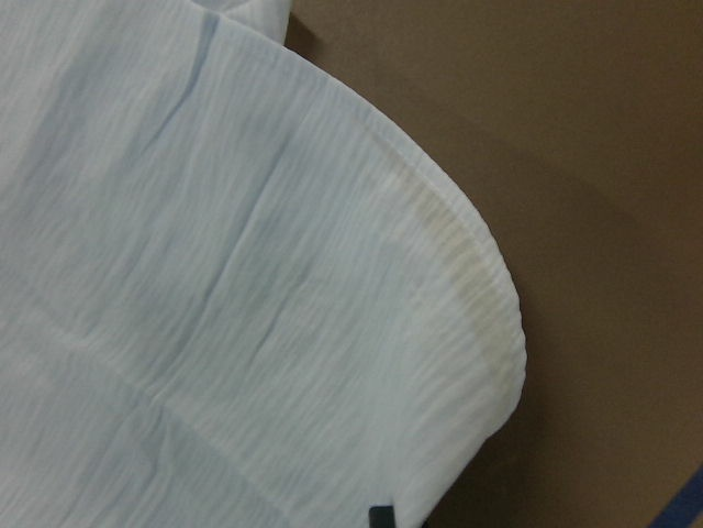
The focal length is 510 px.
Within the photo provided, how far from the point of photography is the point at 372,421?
0.650ft

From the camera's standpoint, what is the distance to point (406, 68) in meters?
0.210

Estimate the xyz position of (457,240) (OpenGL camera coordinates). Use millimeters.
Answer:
(40, 8, -193)

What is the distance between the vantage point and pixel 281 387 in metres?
0.213

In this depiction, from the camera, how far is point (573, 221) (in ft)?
0.634

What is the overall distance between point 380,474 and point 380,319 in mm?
58

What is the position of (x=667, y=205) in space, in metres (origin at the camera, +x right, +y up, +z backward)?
(0.116, 0.021, -0.187)

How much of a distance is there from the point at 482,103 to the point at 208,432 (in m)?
0.179

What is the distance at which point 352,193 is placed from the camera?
0.211 m

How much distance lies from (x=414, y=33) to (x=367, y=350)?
0.132m

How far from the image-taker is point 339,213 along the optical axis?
0.211 m

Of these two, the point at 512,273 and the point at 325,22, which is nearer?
the point at 512,273

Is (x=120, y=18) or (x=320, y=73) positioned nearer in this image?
(x=320, y=73)

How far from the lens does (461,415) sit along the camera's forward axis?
0.552 feet

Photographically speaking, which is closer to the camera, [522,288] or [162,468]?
[522,288]

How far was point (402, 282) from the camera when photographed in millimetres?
199

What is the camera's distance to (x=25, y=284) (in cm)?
24.2

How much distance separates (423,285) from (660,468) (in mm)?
108

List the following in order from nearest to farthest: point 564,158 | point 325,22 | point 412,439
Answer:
point 412,439 < point 564,158 < point 325,22

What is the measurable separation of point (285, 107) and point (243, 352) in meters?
0.106

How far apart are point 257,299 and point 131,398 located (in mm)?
74

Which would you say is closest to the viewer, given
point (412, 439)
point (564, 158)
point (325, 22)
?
point (412, 439)

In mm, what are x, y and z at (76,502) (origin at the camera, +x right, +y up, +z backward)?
(-126, -109, -231)
